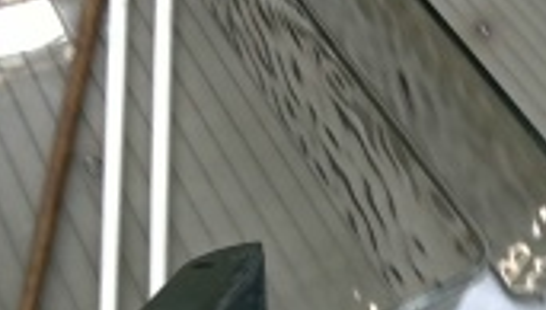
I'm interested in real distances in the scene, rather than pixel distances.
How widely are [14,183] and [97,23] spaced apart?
0.083 metres

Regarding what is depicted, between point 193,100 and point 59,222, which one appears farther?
point 193,100

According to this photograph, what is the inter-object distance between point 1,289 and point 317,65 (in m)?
0.132

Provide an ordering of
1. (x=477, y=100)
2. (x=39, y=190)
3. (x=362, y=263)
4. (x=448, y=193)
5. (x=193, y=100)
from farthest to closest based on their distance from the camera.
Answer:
(x=193, y=100), (x=39, y=190), (x=362, y=263), (x=477, y=100), (x=448, y=193)

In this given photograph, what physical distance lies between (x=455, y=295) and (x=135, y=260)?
0.127m

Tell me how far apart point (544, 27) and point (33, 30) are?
233 millimetres

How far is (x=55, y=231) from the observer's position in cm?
27.0

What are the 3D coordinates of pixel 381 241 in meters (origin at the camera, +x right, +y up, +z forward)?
(0.039, -0.030, 0.244)

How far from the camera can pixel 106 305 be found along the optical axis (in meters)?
0.250

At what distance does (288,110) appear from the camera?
11.28 inches

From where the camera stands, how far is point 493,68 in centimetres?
31.9

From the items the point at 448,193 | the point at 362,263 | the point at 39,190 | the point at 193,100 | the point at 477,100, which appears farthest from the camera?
the point at 193,100

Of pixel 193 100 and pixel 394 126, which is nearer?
pixel 394 126

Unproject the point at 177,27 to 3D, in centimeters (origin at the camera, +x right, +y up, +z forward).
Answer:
(-4.0, 5.5, 33.1)

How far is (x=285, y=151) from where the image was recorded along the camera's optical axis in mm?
291

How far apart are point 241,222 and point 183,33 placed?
100 mm

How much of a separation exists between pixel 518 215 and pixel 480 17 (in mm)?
145

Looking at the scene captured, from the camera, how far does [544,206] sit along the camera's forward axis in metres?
0.209

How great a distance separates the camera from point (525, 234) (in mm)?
225

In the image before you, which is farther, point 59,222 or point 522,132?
point 59,222

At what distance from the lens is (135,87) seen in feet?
1.016

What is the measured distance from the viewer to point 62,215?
274 millimetres

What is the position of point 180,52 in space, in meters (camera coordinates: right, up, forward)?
(-0.037, 0.043, 0.322)
